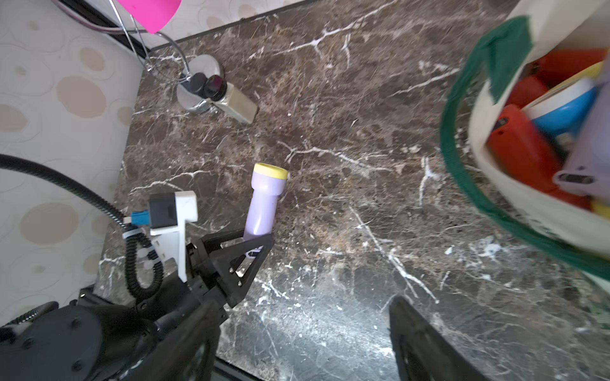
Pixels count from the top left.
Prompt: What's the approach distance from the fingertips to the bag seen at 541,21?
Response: 5 inches forward.

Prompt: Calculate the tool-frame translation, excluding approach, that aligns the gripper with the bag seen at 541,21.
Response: Move 6 inches right and 5 inches up.

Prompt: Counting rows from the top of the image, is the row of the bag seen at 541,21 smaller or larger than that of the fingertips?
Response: The row number is smaller for the bag seen at 541,21.

